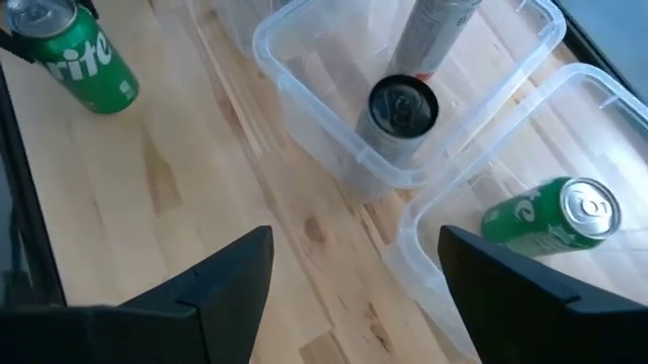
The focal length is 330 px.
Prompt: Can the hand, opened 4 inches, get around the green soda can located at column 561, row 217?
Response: Yes

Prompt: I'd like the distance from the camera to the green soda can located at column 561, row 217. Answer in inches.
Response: Approximately 10.7 inches

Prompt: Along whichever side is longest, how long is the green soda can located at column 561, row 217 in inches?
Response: Approximately 5.2 inches

